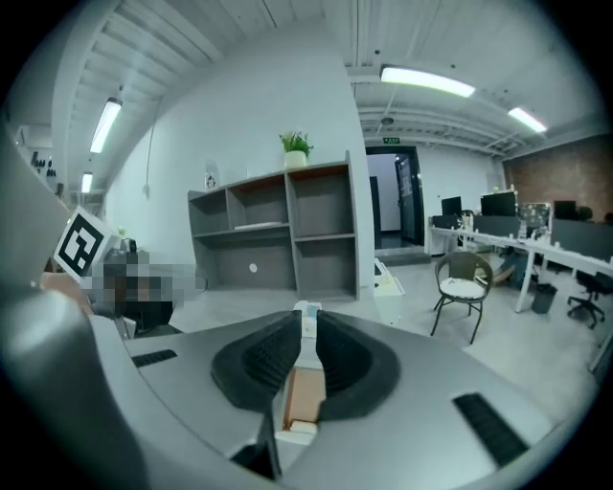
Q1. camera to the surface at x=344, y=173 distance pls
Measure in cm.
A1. 57.5 cm.

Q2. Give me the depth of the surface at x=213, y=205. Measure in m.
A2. 0.751 m.

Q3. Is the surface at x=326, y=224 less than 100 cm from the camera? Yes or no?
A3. Yes.

